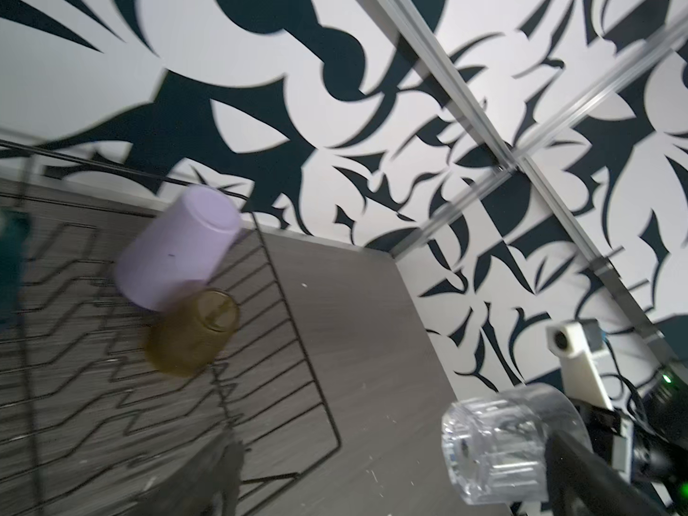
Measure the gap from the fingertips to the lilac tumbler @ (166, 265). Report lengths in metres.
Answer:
0.332
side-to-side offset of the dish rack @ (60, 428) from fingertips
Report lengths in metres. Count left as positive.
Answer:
0.282
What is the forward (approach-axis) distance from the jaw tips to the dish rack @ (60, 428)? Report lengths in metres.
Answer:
0.123
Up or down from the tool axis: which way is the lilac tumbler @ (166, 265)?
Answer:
down
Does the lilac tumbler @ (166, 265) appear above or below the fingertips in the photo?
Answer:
above
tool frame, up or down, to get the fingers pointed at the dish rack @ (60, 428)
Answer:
down
